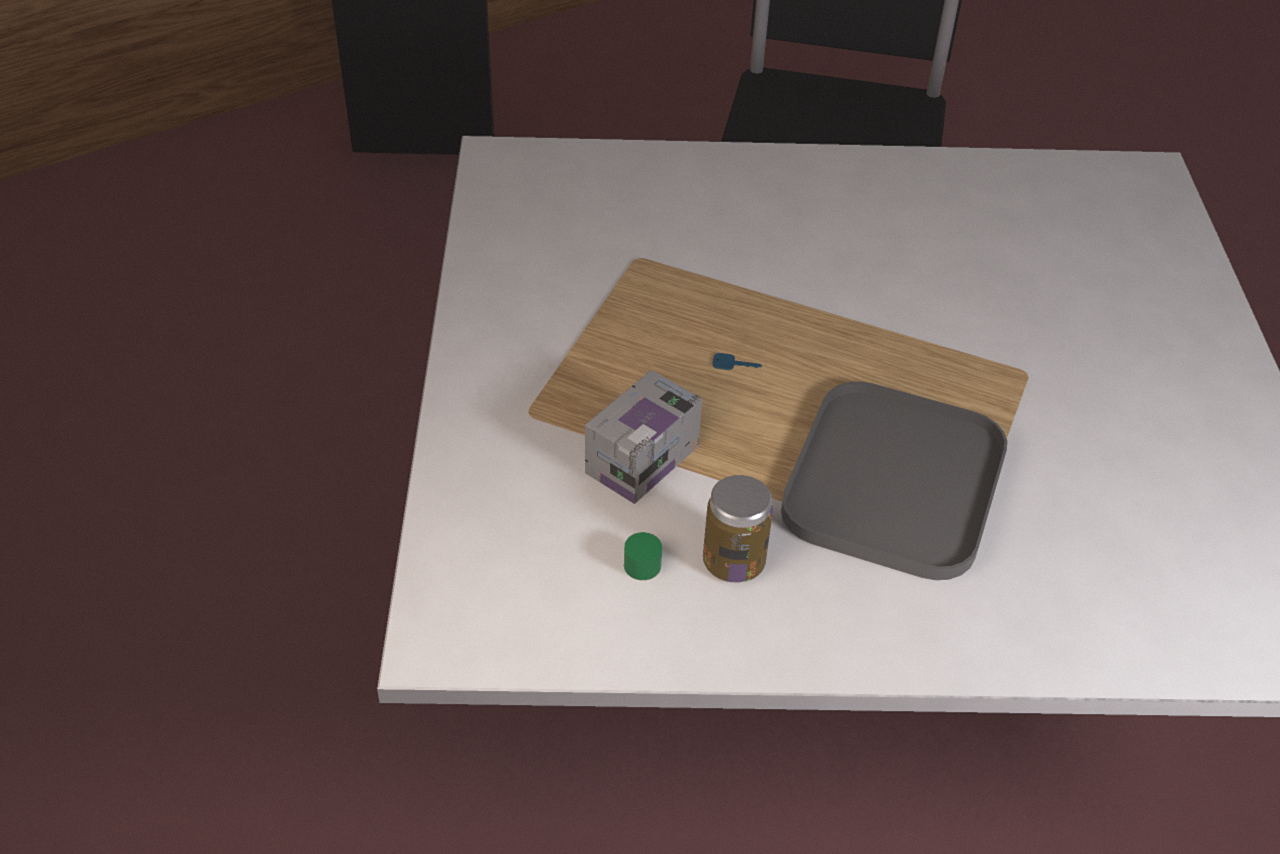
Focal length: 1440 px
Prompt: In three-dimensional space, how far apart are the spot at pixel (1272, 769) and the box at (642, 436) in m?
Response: 1.5

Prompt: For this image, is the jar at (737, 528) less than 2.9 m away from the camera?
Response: Yes.

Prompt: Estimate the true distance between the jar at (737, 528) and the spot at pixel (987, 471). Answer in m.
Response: 0.3

